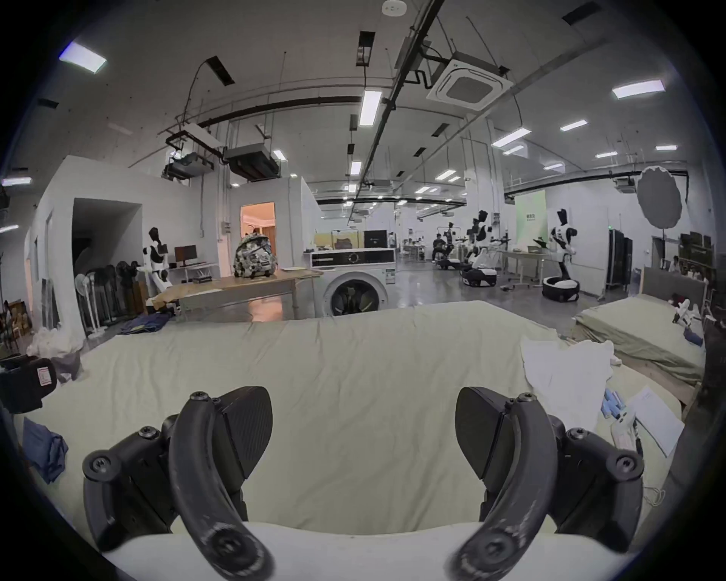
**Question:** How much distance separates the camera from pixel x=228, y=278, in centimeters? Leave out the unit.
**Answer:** 128.8

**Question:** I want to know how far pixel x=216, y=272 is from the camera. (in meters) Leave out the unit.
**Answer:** 5.042

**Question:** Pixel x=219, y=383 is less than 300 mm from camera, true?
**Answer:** no

